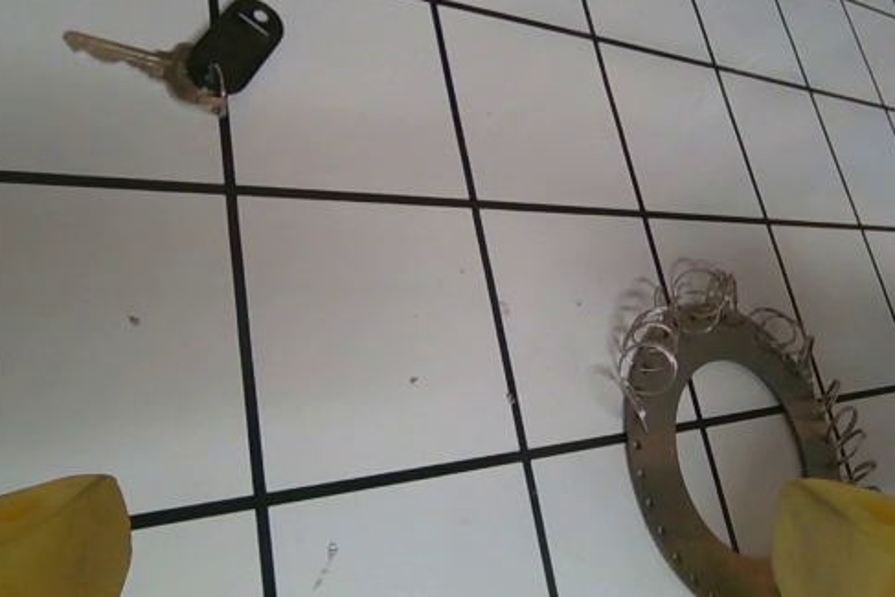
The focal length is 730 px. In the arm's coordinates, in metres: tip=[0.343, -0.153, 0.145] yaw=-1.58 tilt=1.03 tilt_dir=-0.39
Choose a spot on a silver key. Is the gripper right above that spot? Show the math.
Silver key: pixel (158, 65)
Spot straight below the gripper: (185, 559)
Error right in the image ≈ -0.033 m
Error up in the image ≈ 0.153 m
Image right, in the arm's axes = (cos(yaw), sin(yaw)) = (cos(-1.58), sin(-1.58)) = (-0.009, -1.000)
Image up, in the arm's axes = (-sin(yaw), cos(yaw)) = (1.000, -0.009)
Move = error right × image right + error up × image up = -0.033 × (-0.009, -1.000) + 0.153 × (1.000, -0.009) = (0.153, 0.032) m
Goal = tip + move = (0.343, -0.153) + (0.153, 0.032) = (0.496, -0.121) m
Length of the move = √(0.153² + 0.032²) = 0.156 m
Lined up (within 0.02 m)? 0.156 ≥ 0.02, so no
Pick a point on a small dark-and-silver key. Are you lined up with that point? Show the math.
Small dark-and-silver key: pixel (212, 68)
Spot straight below the gripper: (185, 559)
Error right in the image ≈ -0.016 m, ignoring height (the point only appears right of the landing spot because of the viewpoint)
Error up in the image ≈ 0.157 m
Image right, in the arm's axes = (cos(yaw), sin(yaw)) = (cos(-1.58), sin(-1.58)) = (-0.009, -1.000)
Image up, in the arm's axes = (-sin(yaw), cos(yaw)) = (1.000, -0.009)
Move = error right × image right + error up × image up = -0.016 × (-0.009, -1.000) + 0.157 × (1.000, -0.009) = (0.157, 0.015) m
Goal = tip + move = (0.343, -0.153) + (0.157, 0.015) = (0.500, -0.138) m
Length of the move = √(0.157² + 0.015²) = 0.158 m
Lined up (within 0.02 m)? 0.158 ≥ 0.02, so no
